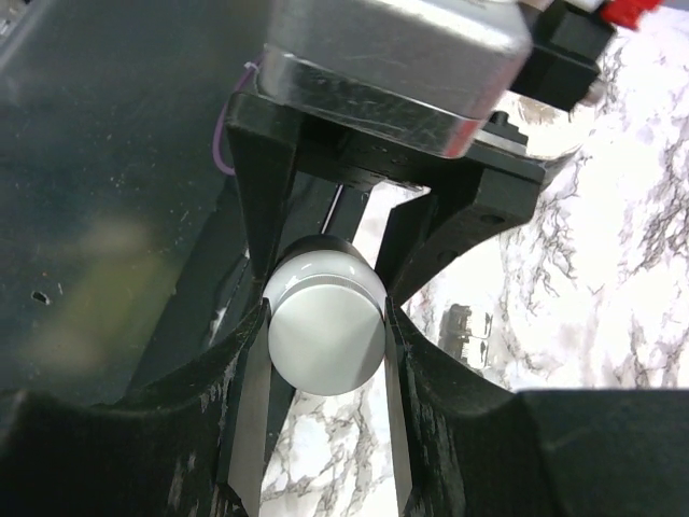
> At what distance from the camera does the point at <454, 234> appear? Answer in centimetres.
Approximately 15.1 centimetres.
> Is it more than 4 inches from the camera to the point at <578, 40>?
No.
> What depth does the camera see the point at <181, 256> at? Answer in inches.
17.9 inches.
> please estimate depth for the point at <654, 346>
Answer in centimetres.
About 40.6 centimetres.
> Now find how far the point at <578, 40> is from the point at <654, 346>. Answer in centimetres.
Straight line: 44.1 centimetres.
